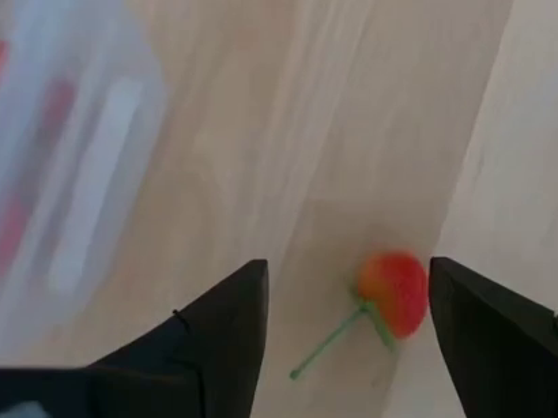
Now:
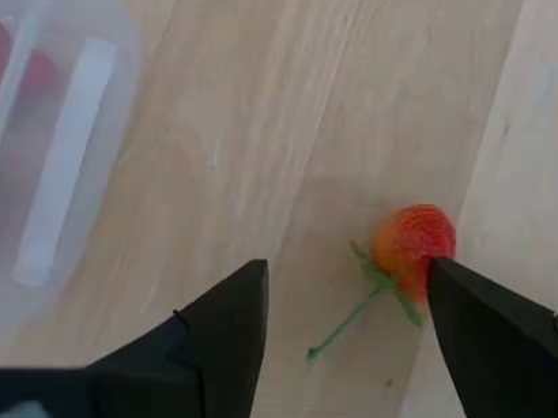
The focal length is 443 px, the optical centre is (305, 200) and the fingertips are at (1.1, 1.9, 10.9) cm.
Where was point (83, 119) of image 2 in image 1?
[111, 146]
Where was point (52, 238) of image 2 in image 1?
[82, 250]
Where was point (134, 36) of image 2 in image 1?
[157, 74]
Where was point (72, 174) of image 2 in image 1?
[101, 195]
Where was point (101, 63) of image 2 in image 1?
[127, 99]
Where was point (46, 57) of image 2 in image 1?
[76, 89]
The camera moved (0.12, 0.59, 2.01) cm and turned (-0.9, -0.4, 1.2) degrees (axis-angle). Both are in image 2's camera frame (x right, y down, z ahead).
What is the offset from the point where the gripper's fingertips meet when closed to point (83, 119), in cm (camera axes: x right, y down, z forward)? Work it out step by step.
In image 1: (111, 146)
Lens distortion: small
Corrected for the turn = (111, 146) rotated by (0.9, 0.4, -1.2) degrees = (113, 143)
Disparity in x = 113 - 83 = 30 px
Pixels from centre = 113 - 305 = -192 px
Depth = (focal length * move right - pixels from centre * move ahead) / disparity = (443 * 0.12 - (-192) * 2.01) / 30 = (53.16 - (-385.92)) / 30 = 439.08 / 30 = 14.6 cm
Right of the camera = (x - centre x) * depth / focal length = (83 - 305) * 14.6 / 443 = -7.3 cm
Down from the camera = (y - centre y) * depth / focal length = (119 - 200) * 14.6 / 443 = -2.7 cm
Offset = (right, down, depth) - fingertips = (-7.3, -2.7, 14.6) - (1.1, 1.9, 10.9) = (-8.4, -4.6, 3.7) cm
Between the fingers? no
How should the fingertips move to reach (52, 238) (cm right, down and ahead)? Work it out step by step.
In image 1: (82, 250)
Lens distortion: small
Corrected for the turn = (82, 250) rotated by (0.9, 0.4, -1.2) degrees = (87, 247)
Disparity in x = 87 - 52 = 35 px
Pixels from centre = 87 - 305 = -218 px
Depth = (focal length * move right - pixels from centre * move ahead) / disparity = (443 * 0.12 - (-218) * 2.01) / 35 = (53.16 - (-438.18)) / 35 = 491.34 / 35 = 14.0 cm
Right of the camera = (x - centre x) * depth / focal length = (52 - 305) * 14.0 / 443 = -8.0 cm
Down from the camera = (y - centre y) * depth / focal length = (238 - 200) * 14.0 / 443 = 1.2 cm
Offset = (right, down, depth) - fingertips = (-8.0, 1.2, 14.0) - (1.1, 1.9, 10.9) = (-9.1, -0.7, 3.1) cm
Between the fingers? no
